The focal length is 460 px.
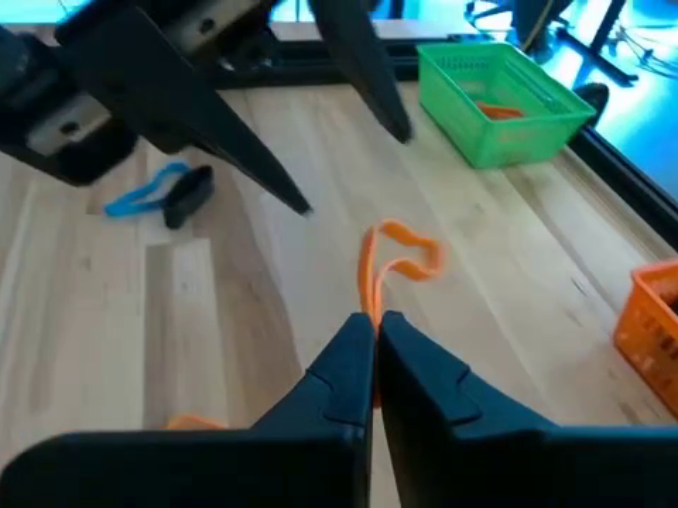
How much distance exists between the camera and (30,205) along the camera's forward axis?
338 millimetres

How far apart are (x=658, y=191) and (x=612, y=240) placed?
0.072 m

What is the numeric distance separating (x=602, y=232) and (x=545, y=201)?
0.169 feet

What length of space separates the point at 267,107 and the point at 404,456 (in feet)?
1.435

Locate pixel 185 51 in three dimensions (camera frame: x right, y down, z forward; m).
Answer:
(-0.054, -0.072, 0.161)

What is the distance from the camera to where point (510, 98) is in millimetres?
491

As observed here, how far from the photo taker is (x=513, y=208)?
389 mm

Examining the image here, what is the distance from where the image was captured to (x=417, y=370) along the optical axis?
0.074 m

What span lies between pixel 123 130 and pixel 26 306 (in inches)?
6.44

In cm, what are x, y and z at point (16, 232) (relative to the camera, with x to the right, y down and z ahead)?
(-22.8, -1.6, 31.9)

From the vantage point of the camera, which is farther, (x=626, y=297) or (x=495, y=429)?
(x=626, y=297)

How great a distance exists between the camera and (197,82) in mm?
137

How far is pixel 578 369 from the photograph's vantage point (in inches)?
11.24

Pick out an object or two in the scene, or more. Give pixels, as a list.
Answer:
- orange rubber band [387,261]

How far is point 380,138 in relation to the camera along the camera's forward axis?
0.445 meters

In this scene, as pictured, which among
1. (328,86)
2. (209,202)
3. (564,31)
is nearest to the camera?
(209,202)

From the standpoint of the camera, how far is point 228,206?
358 mm

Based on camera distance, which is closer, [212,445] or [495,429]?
[212,445]
